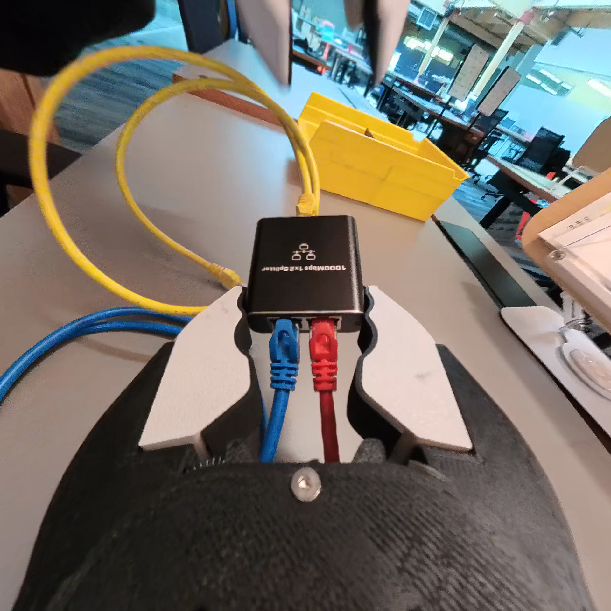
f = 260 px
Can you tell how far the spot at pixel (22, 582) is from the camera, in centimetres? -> 10 centimetres
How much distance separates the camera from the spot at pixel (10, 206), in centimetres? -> 46 centimetres
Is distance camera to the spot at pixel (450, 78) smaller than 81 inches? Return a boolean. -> False
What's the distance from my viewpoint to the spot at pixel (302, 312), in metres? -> 0.11 metres
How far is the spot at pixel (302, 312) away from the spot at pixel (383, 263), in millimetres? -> 291 millimetres
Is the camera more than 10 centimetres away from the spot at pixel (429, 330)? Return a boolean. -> True
